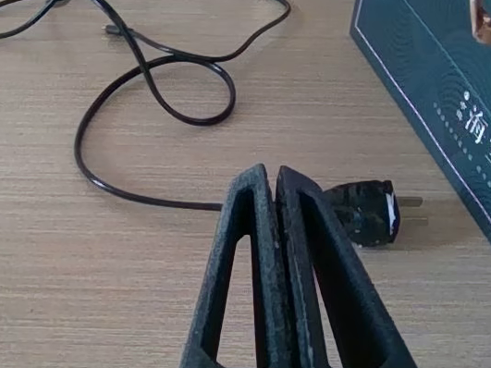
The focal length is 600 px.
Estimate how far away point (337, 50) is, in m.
0.397
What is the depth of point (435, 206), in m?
0.307
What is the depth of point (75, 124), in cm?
34.9
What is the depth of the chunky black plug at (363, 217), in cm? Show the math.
Actual span: about 3.2 cm
Edge pixels: (359, 181), (367, 247)
Span in the image = sqrt((367 - 359)^2 + (247 - 181)^2) = 66 px
Distance = focal length * actual span / span in the image = 600 * 3.2 / 66 = 29.1 cm
